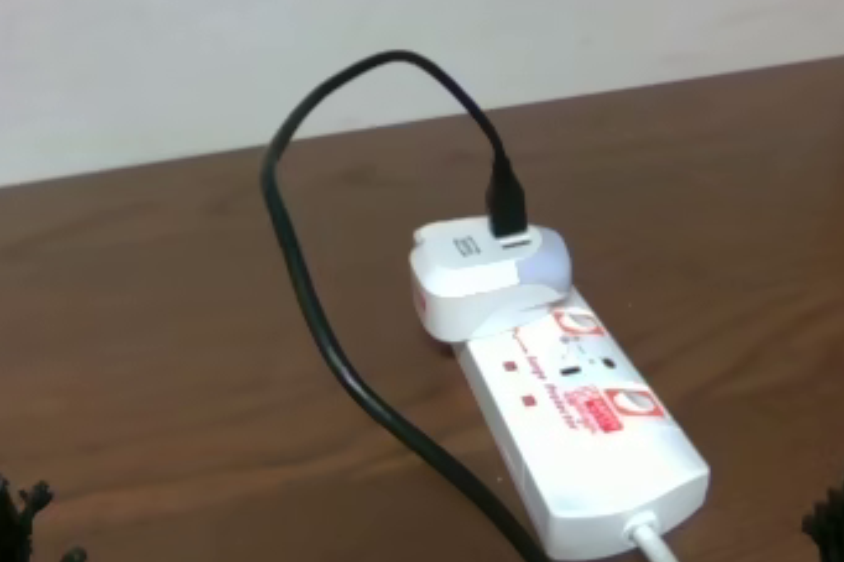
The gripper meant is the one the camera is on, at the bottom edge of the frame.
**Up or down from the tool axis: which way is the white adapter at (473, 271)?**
down

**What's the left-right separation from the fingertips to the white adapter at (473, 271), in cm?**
2.6 right

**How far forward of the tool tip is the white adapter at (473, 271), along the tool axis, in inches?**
9.3

